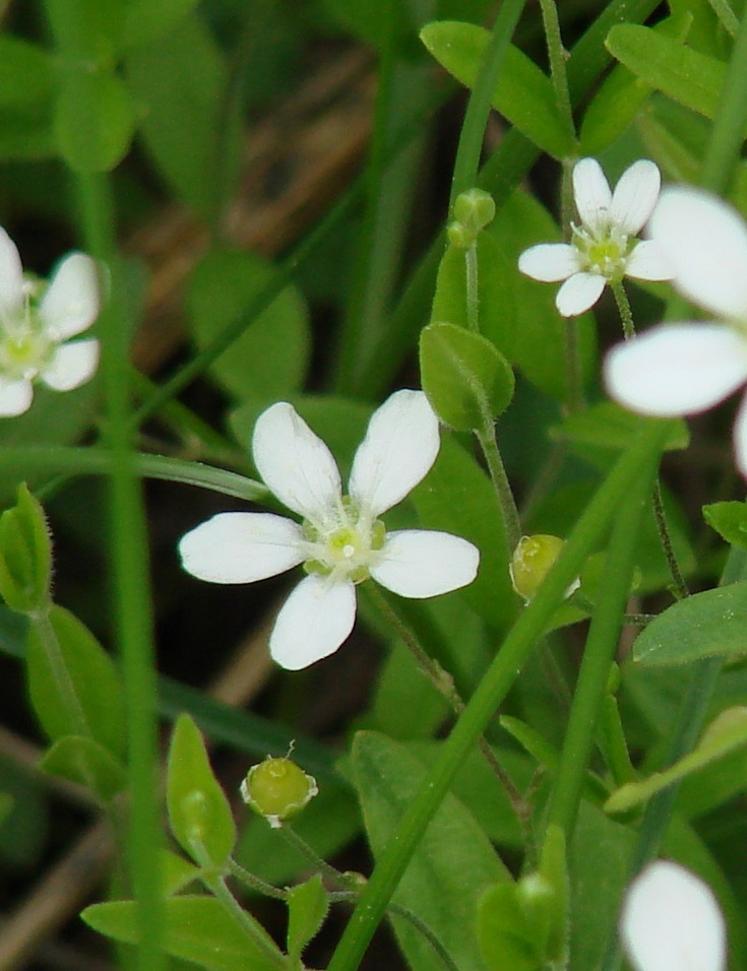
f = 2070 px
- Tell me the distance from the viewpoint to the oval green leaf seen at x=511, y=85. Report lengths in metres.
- Somewhere near 0.105 metres.
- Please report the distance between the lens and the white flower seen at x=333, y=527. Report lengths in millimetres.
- 100 millimetres.
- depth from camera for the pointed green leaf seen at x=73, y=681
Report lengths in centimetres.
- Roughly 10.8 centimetres from the viewpoint.
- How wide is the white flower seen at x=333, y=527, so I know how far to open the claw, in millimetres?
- About 12 millimetres, judging by the image.
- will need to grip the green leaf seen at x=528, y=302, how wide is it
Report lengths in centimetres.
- About 0.6 centimetres, judging by the image.
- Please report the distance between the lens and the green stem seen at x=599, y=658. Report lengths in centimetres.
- 8.6 centimetres from the camera.
